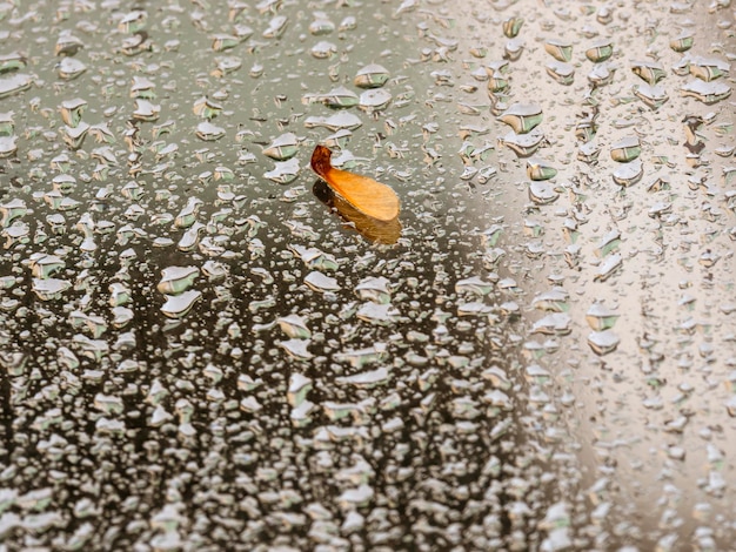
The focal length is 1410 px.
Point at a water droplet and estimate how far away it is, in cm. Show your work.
Position in the image: (707, 91)
Edges: (680, 88), (730, 93)
Apparent size = sqrt((730 - 680)**2 + (93 - 88)**2) = 50 px
Physical size ~ 1.5 cm
Depth = focal length * physical size / apparent size = 1410 * 1.5 / 50 = 42.3 cm
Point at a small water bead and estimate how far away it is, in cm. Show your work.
Position in the image: (335, 121)
Edges: (305, 122), (362, 121)
Apparent size = sqrt((362 - 305)**2 + (122 - 121)**2) = 57 px
Physical size ~ 1.6 cm
Depth = focal length * physical size / apparent size = 1410 * 1.6 / 57 = 39.6 cm
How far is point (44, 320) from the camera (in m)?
0.353
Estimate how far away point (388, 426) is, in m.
0.327
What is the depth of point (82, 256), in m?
0.368
